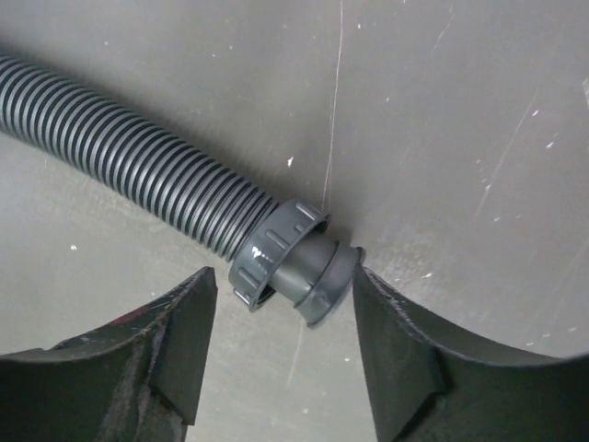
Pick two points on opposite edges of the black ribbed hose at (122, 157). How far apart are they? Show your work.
Actual size: about 4.2 cm
Edges: (107, 184), (145, 119)
Size in the image = sqrt((145 - 107)^2 + (184 - 119)^2) = 75 px
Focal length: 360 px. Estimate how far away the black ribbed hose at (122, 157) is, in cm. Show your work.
Distance = focal length * actual size / size in the image = 360 * 4.2 / 75 = 20.2 cm
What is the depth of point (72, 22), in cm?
22.4
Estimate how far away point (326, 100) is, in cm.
22.0
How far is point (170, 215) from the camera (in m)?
0.19
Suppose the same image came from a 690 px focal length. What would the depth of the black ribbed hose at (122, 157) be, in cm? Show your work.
Distance = focal length * actual size / size in the image = 690 * 4.2 / 75 = 38.6 cm
